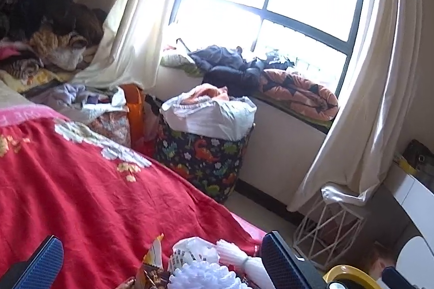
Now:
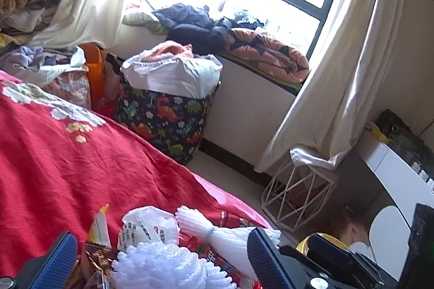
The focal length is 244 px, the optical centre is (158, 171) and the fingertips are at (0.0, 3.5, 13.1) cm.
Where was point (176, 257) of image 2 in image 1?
[221, 271]
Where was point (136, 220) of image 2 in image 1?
[185, 248]
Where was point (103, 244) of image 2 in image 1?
[157, 266]
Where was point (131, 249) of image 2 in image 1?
[186, 266]
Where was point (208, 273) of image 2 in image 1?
out of view
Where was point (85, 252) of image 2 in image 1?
[142, 271]
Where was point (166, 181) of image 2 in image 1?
[206, 218]
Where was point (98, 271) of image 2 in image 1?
[153, 286]
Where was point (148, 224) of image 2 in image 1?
[194, 252]
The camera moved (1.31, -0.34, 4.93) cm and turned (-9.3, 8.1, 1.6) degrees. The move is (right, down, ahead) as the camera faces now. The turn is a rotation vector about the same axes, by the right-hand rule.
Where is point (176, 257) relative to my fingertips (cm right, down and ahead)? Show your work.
Match in image 1: (221, 271)
Lens distortion: too large to triangulate
Estimated depth ≈ 13.6 cm
Right of the camera ≈ 1.0 cm
Down from the camera ≈ 5.0 cm
Offset = (right, down, depth) - fingertips = (1.0, 5.0, 13.6) - (0.0, 3.5, 13.1) = (1.0, 1.5, 0.5) cm
Between the fingers? maybe
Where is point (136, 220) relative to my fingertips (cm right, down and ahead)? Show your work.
Match in image 1: (185, 248)
Lens distortion: too large to triangulate
Estimated depth ≈ 20.6 cm
Right of the camera ≈ -2.0 cm
Down from the camera ≈ 4.2 cm
Offset = (right, down, depth) - fingertips = (-2.0, 4.2, 20.6) - (0.0, 3.5, 13.1) = (-2.0, 0.7, 7.5) cm
Between the fingers? no
